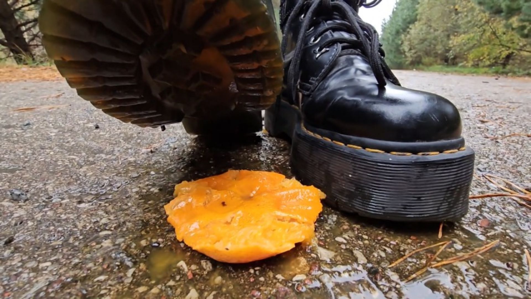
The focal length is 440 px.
Work out how much farther the boot heel at [225, 124] lies from the camera than the boot sole at [377, 174] does. Measure in centimetres.
Depth difference is 12.9cm.
What's the distance to the boot toe cap at [384, 114] from the camera position? Measure in centimetres.
Looks like 25.9cm.
Could you estimate how far the crushed orange fruit at [244, 215] is from the camera? Measure in centimetres.
25.0cm or so.
Find out if the pine needle at [466, 255] is farther than 10cm from the camera
yes
distance from the boot sole at [377, 174] to the boot heel at [225, 124]? Measure in centimetres.
About 16.7cm.
Estimate how far from the lens pixel [231, 17] is. Measure in centimetres.
Looks like 23.3cm.
